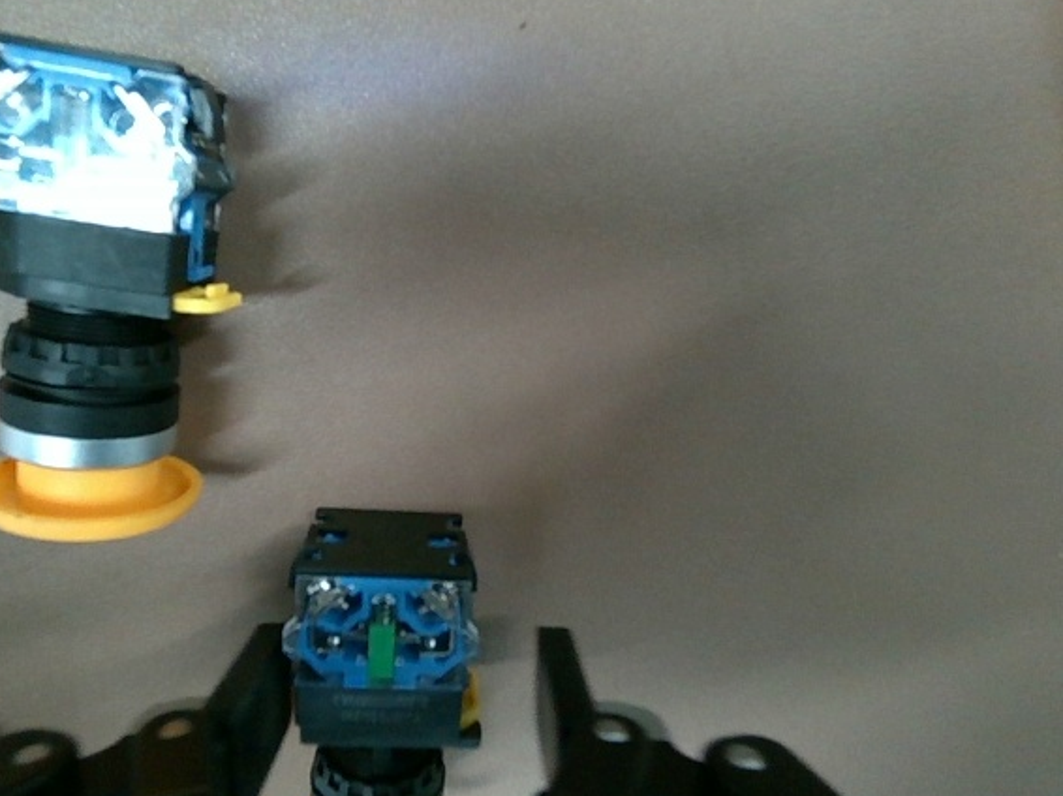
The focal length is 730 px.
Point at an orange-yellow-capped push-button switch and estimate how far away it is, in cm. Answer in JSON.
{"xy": [384, 646], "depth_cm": 13.2}
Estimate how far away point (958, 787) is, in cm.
19.1
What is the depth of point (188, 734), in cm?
11.4
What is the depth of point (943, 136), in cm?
14.2
